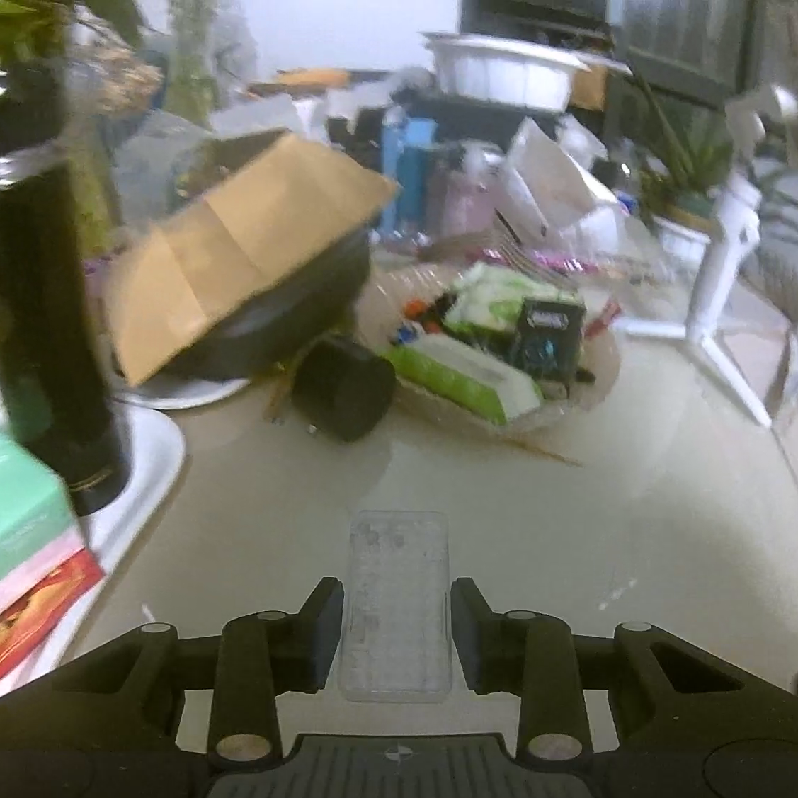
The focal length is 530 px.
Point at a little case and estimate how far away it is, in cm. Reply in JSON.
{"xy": [397, 607], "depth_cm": 14.8}
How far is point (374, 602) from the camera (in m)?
0.149
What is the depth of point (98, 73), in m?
0.206
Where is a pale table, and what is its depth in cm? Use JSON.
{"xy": [650, 495], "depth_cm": 31.7}
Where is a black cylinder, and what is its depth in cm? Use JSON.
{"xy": [343, 389], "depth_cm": 30.4}
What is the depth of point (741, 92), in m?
1.227
